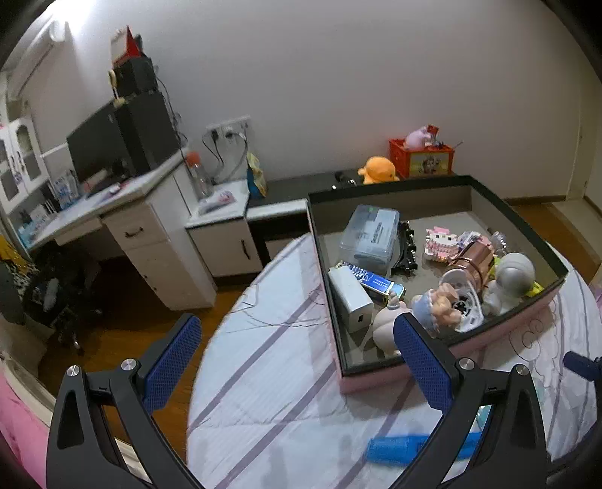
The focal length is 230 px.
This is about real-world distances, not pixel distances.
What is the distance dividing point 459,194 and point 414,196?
0.09m

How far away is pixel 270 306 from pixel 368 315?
4.11 inches

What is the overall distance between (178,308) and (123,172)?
83.5cm

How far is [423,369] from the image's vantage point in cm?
7.2

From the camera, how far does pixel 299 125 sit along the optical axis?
108.9 cm

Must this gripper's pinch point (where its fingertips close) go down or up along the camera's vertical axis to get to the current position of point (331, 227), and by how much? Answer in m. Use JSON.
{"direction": "up", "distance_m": 0.063}

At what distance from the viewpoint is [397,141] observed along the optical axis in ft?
3.67

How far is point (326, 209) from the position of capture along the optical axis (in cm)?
31.0

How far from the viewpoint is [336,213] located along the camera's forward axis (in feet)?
1.02

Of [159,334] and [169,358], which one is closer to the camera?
[169,358]

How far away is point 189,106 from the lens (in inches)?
38.07

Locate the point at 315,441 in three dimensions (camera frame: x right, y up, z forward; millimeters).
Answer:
(15, -146, 129)

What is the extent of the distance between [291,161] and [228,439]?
125.4 cm

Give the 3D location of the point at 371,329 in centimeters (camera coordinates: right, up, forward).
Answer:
(7.0, -7.6, 19.7)

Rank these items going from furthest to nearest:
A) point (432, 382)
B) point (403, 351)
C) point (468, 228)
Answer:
point (468, 228) > point (403, 351) > point (432, 382)

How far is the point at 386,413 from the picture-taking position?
0.14 m

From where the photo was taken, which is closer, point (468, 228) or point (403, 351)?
point (403, 351)

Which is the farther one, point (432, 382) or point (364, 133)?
point (364, 133)

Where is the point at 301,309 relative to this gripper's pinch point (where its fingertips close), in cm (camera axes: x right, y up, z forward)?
(0.6, -2.8, 10.3)

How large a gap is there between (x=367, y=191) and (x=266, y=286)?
0.608ft

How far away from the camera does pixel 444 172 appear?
1034mm

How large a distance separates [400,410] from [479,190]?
0.33 metres

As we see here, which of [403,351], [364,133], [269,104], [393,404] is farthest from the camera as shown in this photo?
[364,133]

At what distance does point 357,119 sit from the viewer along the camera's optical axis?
3.504 ft

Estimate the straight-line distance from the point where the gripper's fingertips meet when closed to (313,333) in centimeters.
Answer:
9.3

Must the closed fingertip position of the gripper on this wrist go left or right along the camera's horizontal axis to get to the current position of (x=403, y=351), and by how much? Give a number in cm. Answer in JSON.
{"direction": "right", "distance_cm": 5.0}

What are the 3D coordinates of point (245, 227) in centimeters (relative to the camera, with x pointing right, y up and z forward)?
(-22.3, 9.1, 101.6)
